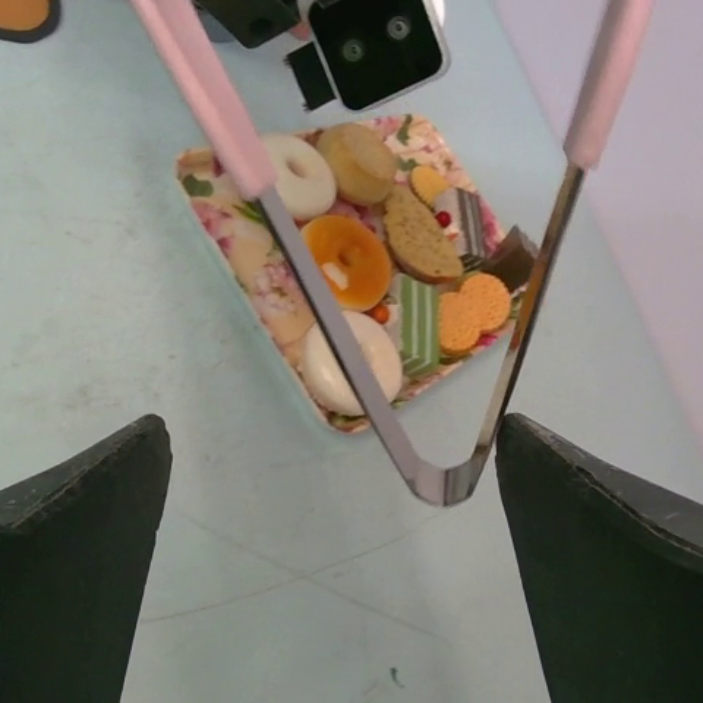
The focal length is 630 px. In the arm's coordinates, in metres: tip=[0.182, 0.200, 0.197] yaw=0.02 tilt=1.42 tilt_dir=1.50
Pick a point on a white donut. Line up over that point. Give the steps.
White donut: at (302, 169)
Spot straight below the gripper: (110, 566)
Offset right in the image ≈ 0.078 m
Offset up in the image ≈ 0.270 m
Image right, in the arm's axes = (cos(yaw), sin(yaw)) = (cos(0.02), sin(0.02)) = (1.000, 0.020)
Image up, in the arm's axes = (-sin(yaw), cos(yaw)) = (-0.020, 1.000)
Move = offset right × image right + offset up × image up = 0.078 × (1.000, 0.020) + 0.270 × (-0.020, 1.000) = (0.073, 0.272) m
New position = tip + move = (0.182, 0.200) + (0.073, 0.272) = (0.255, 0.472) m
Distance to move = √(0.073² + 0.272²) = 0.282 m
Lined up already (within 0.02 m)? 0.282 ≥ 0.02, so no
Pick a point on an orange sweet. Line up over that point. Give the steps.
Orange sweet: at (346, 245)
Spot straight below the gripper: (110, 566)
Offset right in the image ≈ 0.111 m
Offset up in the image ≈ 0.213 m
Image right, in the arm's axes = (cos(yaw), sin(yaw)) = (cos(0.02), sin(0.02)) = (1.000, 0.020)
Image up, in the arm's axes = (-sin(yaw), cos(yaw)) = (-0.020, 1.000)
Move = offset right × image right + offset up × image up = 0.111 × (1.000, 0.020) + 0.213 × (-0.020, 1.000) = (0.107, 0.215) m
New position = tip + move = (0.182, 0.200) + (0.107, 0.215) = (0.289, 0.415) m
Distance to move = √(0.107² + 0.215²) = 0.240 m
Lined up already (within 0.02 m)? 0.240 ≥ 0.02, so no
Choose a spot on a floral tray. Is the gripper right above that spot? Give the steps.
Floral tray: at (251, 255)
Spot straight below the gripper: (110, 566)
Offset right in the image ≈ 0.057 m
Offset up in the image ≈ 0.204 m
Image right, in the arm's axes = (cos(yaw), sin(yaw)) = (cos(0.02), sin(0.02)) = (1.000, 0.020)
Image up, in the arm's axes = (-sin(yaw), cos(yaw)) = (-0.020, 1.000)
Move = offset right × image right + offset up × image up = 0.057 × (1.000, 0.020) + 0.204 × (-0.020, 1.000) = (0.053, 0.205) m
New position = tip + move = (0.182, 0.200) + (0.053, 0.205) = (0.235, 0.405) m
Distance to move = √(0.053² + 0.205²) = 0.212 m
Lined up (within 0.02 m)? 0.212 ≥ 0.02, so no
